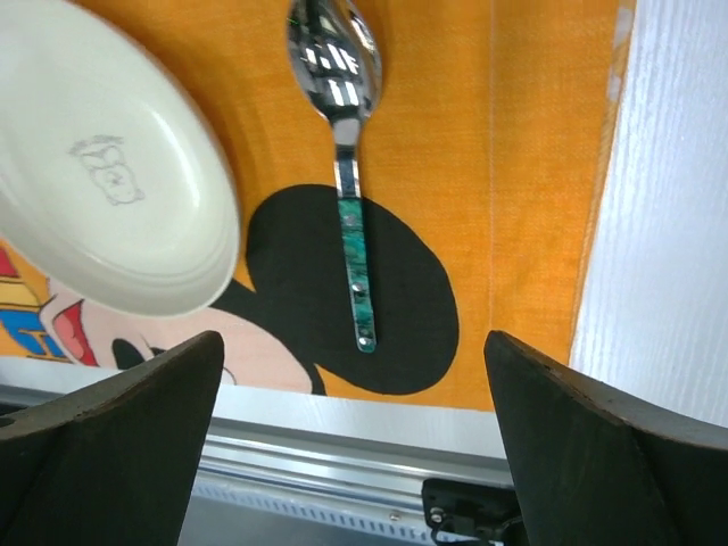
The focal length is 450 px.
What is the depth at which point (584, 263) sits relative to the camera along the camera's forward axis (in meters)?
0.230

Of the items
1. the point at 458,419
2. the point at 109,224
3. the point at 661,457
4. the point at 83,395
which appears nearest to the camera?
the point at 661,457

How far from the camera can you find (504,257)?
0.781 feet

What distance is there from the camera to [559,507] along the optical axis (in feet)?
0.313

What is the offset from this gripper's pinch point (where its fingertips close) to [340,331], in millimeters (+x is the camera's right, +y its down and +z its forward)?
(-12, 17, 155)

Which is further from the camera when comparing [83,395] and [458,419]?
[458,419]

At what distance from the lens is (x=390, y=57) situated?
7.71 inches

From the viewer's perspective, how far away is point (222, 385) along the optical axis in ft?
1.261

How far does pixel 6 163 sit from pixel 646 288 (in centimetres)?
39.1

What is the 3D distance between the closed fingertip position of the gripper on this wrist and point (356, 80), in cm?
10.9

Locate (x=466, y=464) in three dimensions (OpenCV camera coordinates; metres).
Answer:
(0.084, 0.153, 0.362)

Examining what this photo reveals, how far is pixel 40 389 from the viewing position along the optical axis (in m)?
0.489

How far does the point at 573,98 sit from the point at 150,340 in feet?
1.146

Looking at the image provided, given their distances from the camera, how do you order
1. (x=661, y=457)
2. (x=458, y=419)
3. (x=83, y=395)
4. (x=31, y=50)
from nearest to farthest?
(x=661, y=457)
(x=83, y=395)
(x=31, y=50)
(x=458, y=419)

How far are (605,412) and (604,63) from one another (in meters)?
0.155

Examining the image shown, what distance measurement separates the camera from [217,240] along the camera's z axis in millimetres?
278

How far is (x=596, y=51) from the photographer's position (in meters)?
0.175

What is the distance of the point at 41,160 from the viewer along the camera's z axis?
0.924 ft

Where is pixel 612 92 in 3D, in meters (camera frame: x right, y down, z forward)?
(0.103, -0.076, 0.182)

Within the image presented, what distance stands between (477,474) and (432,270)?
20.4 cm

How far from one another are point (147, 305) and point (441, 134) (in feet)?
0.767

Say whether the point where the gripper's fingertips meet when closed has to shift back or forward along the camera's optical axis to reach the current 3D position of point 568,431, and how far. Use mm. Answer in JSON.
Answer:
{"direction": "back", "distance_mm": 57}

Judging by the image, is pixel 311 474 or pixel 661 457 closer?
pixel 661 457

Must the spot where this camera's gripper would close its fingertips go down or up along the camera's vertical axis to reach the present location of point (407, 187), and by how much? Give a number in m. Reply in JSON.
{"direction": "up", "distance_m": 0.066}

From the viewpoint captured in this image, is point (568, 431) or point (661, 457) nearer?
point (661, 457)

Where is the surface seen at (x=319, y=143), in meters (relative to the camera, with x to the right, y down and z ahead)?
(-0.023, -0.068, 0.228)

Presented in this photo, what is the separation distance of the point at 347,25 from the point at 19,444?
0.559 feet
